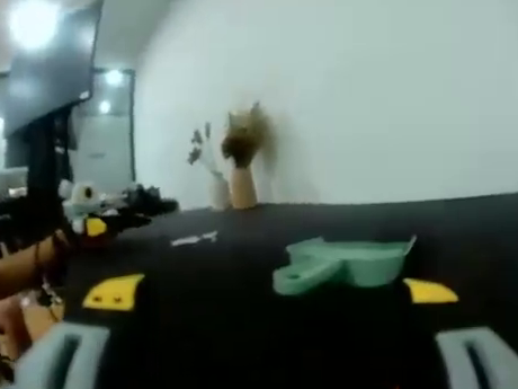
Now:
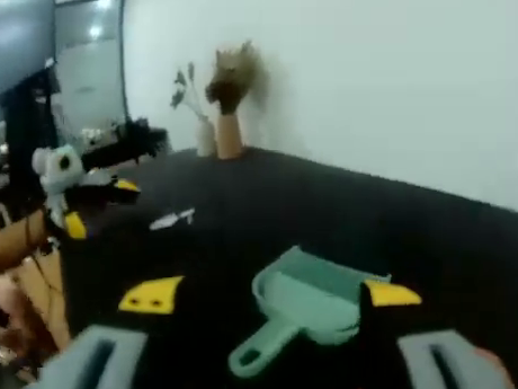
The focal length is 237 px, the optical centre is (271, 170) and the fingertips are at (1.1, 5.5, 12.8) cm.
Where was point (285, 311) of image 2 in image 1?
[322, 256]
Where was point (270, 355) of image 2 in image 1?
[313, 278]
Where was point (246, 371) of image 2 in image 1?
[289, 288]
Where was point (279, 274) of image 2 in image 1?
[309, 246]
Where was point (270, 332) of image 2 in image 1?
[310, 264]
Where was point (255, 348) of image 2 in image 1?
[294, 273]
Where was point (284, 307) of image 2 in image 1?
[320, 255]
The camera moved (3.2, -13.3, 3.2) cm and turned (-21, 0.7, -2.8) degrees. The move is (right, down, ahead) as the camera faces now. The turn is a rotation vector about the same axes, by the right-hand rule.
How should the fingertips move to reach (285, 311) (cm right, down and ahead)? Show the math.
Match in image 1: (322, 256)
Lens distortion: too large to triangulate
Depth ≈ 20.0 cm
Right of the camera ≈ 1.3 cm
Down from the camera ≈ 13.6 cm
From the fingertips = (right, down, depth) − fingertips = (1.3, 13.6, 20.0) − (1.1, 5.5, 12.8) = (0.2, 8.1, 7.2) cm
Between the fingers? no
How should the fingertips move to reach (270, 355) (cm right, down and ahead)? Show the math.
Match in image 1: (313, 278)
Lens distortion: too large to triangulate
Depth ≈ 15.2 cm
Right of the camera ≈ -0.1 cm
Down from the camera ≈ 15.3 cm
From the fingertips = (right, down, depth) − fingertips = (-0.1, 15.3, 15.2) − (1.1, 5.5, 12.8) = (-1.2, 9.8, 2.4) cm
Between the fingers? no
